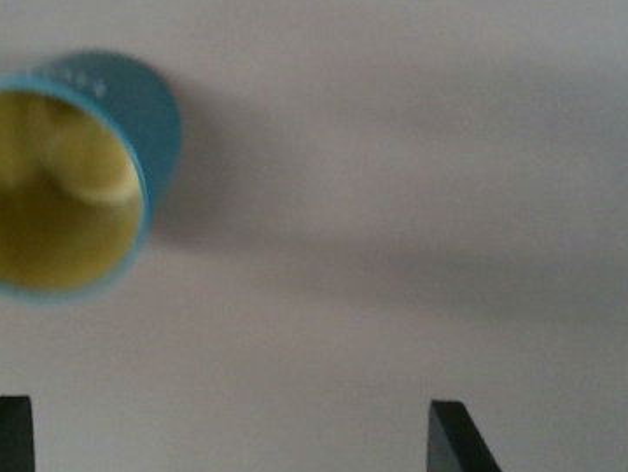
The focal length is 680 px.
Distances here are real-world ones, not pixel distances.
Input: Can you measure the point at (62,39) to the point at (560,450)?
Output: 33.9 centimeters
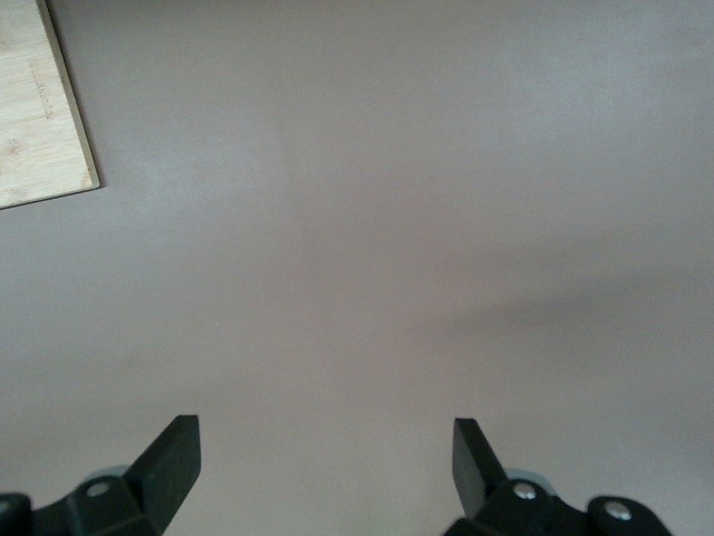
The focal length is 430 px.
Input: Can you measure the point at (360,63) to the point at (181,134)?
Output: 23.8 centimeters
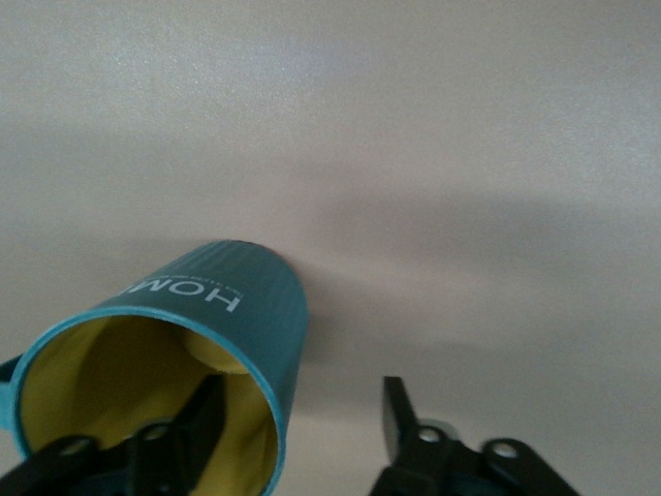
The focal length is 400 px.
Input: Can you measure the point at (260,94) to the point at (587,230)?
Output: 16.9 centimeters
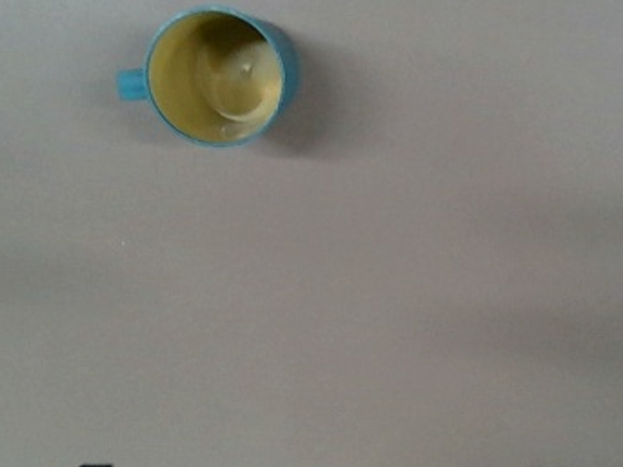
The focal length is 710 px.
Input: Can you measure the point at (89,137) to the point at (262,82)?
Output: 13.6 centimeters
